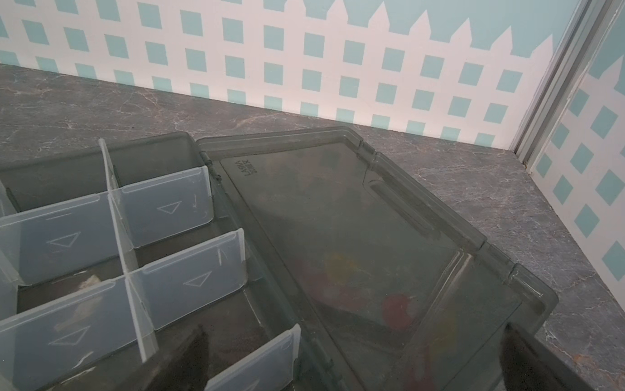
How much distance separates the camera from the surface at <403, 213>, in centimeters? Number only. 31
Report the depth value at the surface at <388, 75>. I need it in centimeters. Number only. 45
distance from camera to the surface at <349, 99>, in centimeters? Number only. 48
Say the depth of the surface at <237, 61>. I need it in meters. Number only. 0.48
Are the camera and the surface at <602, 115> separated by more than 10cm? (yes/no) yes
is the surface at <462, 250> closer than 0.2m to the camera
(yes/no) no
